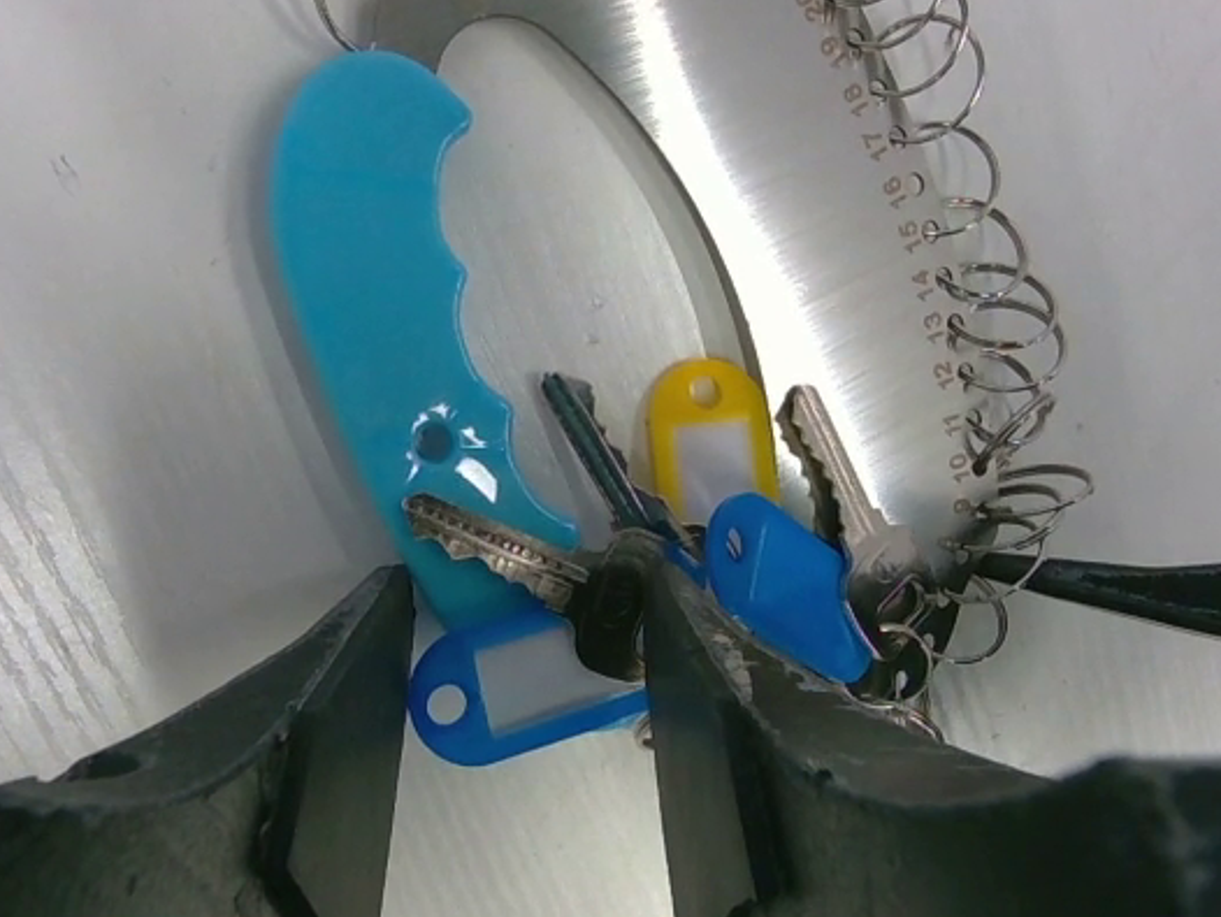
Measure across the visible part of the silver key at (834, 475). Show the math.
Real size ≈ 4.6 cm
Edges: (791, 389), (897, 601)
Size in the image = √((897 − 791)² + (601 − 389)²) = 237 px
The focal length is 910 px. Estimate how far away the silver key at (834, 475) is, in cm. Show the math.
Depth = focal length × real size ÷ size in the image = 910 × 4.6 ÷ 237 = 17.7 cm
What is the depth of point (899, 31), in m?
0.174
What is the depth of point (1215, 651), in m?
0.226
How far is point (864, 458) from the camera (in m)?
0.180
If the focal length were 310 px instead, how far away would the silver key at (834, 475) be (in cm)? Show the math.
Depth = focal length × real size ÷ size in the image = 310 × 4.6 ÷ 237 = 6.0 cm
